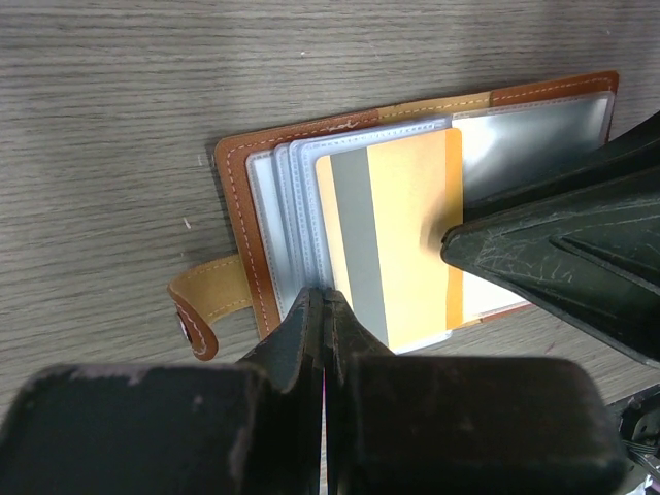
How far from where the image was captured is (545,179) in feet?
0.473

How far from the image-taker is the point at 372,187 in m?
0.140

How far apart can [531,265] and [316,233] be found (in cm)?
7.4

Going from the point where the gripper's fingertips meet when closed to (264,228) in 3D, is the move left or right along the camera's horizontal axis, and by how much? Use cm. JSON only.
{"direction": "left", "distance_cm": 1.9}

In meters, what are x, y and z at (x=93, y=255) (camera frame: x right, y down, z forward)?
(-0.075, 0.002, 0.127)

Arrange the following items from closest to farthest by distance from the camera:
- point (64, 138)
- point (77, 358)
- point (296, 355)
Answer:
point (296, 355) → point (64, 138) → point (77, 358)

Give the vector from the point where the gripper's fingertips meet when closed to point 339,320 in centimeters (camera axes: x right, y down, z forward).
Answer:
(0.6, 0.1, -4.0)

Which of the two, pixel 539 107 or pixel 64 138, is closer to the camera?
pixel 64 138

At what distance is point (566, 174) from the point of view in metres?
0.141

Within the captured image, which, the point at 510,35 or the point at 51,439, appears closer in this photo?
the point at 51,439

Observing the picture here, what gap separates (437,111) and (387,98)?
0.019 metres

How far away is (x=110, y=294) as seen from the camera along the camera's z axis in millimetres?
132

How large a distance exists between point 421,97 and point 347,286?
76mm

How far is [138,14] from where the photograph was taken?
0.364ft

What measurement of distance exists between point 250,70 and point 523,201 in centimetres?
10.5

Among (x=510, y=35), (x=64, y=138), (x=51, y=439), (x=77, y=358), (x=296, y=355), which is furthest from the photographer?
(x=510, y=35)

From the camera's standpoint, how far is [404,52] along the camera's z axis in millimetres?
142

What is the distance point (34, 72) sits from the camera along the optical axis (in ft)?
0.350

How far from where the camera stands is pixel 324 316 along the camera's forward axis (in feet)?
0.373

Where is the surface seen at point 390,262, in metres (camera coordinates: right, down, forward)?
(0.022, 0.005, 0.153)

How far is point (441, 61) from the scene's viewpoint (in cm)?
14.9

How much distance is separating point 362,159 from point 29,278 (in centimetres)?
11.1

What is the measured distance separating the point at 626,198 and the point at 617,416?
0.839ft

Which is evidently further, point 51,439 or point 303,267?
point 303,267

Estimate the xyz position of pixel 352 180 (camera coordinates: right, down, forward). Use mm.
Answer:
(7, -23, 137)

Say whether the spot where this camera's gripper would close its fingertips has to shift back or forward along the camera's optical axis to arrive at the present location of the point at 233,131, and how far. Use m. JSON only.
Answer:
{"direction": "back", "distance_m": 0.019}

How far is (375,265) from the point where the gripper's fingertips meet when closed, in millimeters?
24
